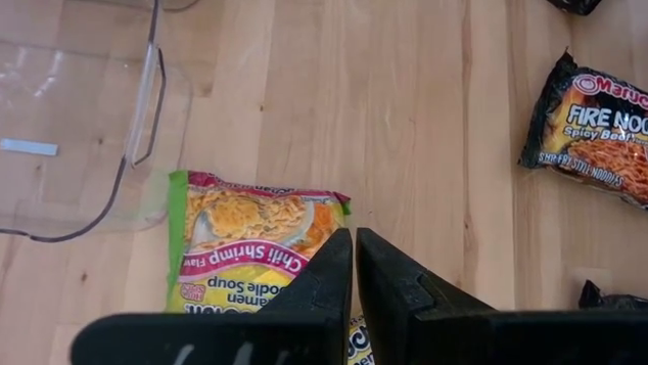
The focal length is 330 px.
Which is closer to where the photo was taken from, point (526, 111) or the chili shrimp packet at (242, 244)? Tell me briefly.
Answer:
Closer: the chili shrimp packet at (242, 244)
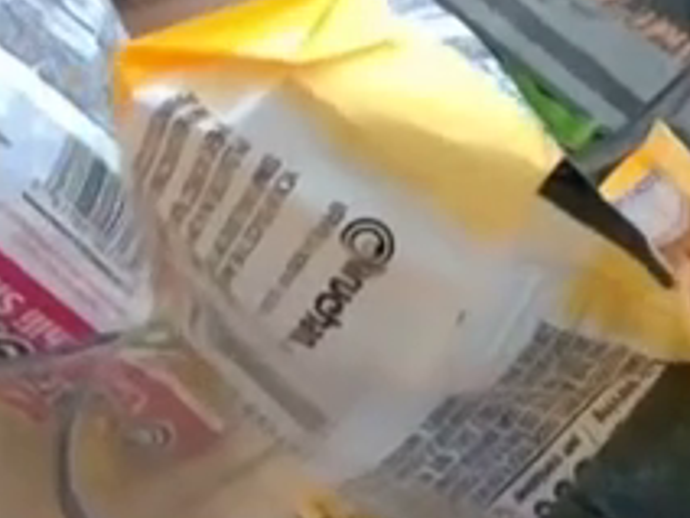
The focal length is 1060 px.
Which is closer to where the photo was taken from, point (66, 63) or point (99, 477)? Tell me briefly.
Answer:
Closer: point (66, 63)
